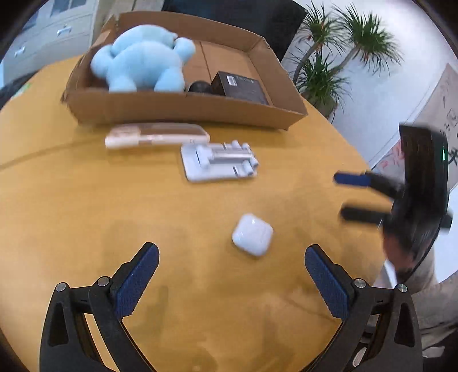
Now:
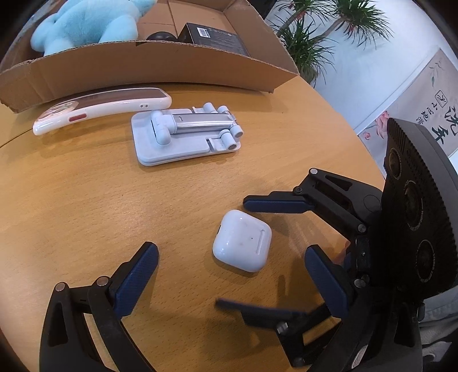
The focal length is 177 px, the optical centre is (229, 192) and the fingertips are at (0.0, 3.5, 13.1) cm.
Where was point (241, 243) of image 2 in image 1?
[250, 234]
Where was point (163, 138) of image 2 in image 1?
[204, 164]
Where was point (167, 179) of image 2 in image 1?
[205, 192]
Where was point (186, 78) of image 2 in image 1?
[219, 119]
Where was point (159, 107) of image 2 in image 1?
[201, 142]
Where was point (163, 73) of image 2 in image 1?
[202, 115]
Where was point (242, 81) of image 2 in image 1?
[261, 122]
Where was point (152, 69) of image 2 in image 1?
[195, 112]
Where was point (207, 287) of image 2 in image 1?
[225, 262]
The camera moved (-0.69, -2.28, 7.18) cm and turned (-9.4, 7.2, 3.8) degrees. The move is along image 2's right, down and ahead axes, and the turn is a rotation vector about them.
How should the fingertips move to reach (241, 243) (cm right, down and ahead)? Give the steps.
In image 1: (250, 234)
Lens distortion: small
Without the rotation = (250, 234) rotated by (9.4, -7.2, -3.8) degrees = (229, 203)
Shift in y = 203 − 243 = -40 px
Pixels from centre = 203 − 192 = 11 px
Depth = (focal length × move down − pixels from centre × move ahead) / shift = (177 × (-2.28) − 11 × 7.18) / (-40) = (-403.56 − 78.98) / (-40) = -482.54 / (-40) = 12.1 cm
Right of the camera = (x − centre x) × depth / focal length = (241 − 229) × 12.1 / 177 = 0.8 cm
Down from the camera = (y − centre y) × depth / focal length = (243 − 192) × 12.1 / 177 = 3.5 cm
From the fingertips = (right, down, depth) − fingertips = (0.8, 3.5, 12.1) − (0.0, 3.5, 13.1) = (0.8, 0.0, -1.0) cm
Would closing now pinch that exact spot? yes
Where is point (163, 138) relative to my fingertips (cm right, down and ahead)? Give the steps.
In image 1: (204, 164)
Lens distortion: too large to triangulate
Depth ≈ 13.4 cm
Right of the camera ≈ -5.5 cm
Down from the camera ≈ -4.5 cm
From the fingertips = (right, down, depth) − fingertips = (-5.5, -4.5, 13.4) − (0.0, 3.5, 13.1) = (-5.5, -8.0, 0.3) cm
Would closing now pinch that exact spot? no
